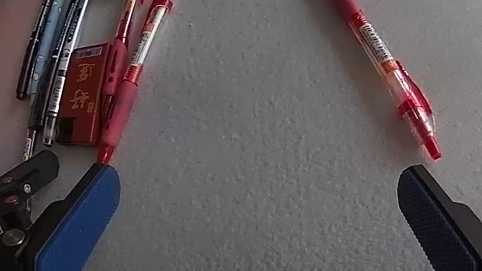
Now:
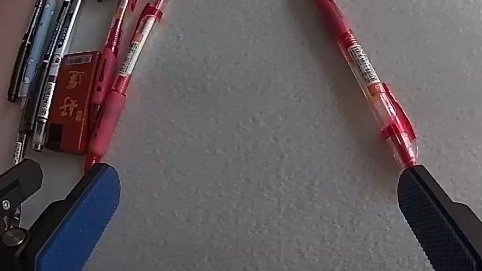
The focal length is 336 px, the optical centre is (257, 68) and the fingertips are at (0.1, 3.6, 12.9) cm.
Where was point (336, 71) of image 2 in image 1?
[349, 50]
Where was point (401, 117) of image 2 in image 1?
[416, 93]
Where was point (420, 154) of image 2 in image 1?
[438, 129]
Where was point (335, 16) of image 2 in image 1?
out of view
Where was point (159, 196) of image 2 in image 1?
[175, 184]
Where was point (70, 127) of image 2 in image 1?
[82, 119]
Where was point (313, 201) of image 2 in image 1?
[333, 181]
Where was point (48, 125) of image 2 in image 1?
[59, 119]
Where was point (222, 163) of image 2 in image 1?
[239, 147]
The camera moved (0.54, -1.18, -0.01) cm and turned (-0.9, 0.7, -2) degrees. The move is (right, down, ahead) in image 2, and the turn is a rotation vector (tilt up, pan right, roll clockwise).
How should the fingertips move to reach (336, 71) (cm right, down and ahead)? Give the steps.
Same point in image 1: (349, 50)
Lens distortion: small
Without the rotation = (349, 50) rotated by (0.9, -0.7, 2) degrees = (345, 48)
Parallax in y = 48 - 71 = -23 px
Pixels from centre = 48 - 68 = -20 px
Depth = (focal length * move down - pixels from centre * move ahead) / parallax = (336 * (-1.18) - (-20) * (-0.01)) / (-23) = (-396.48 - 0.2) / (-23) = -396.68 / (-23) = 17.2 cm
Right of the camera = (x - centre x) * depth / focal length = (336 - 257) * 17.2 / 336 = 4.0 cm
Down from the camera = (y - centre y) * depth / focal length = (71 - 68) * 17.2 / 336 = 0.2 cm
From the fingertips = (right, down, depth) - fingertips = (4.0, 0.2, 17.2) - (0.1, 3.6, 12.9) = (3.9, -3.4, 4.3) cm
Would the fingertips close on that exact spot? no
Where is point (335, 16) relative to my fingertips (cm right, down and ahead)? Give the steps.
Same point in image 1: out of view, so can't triangulate
Depth ≈ 18.1 cm
Right of the camera ≈ 4.4 cm
Down from the camera ≈ -2.9 cm
From the fingertips = (right, down, depth) - fingertips = (4.4, -2.9, 18.1) - (0.1, 3.6, 12.9) = (4.3, -6.5, 5.2) cm
Would the fingertips close on that exact spot? no
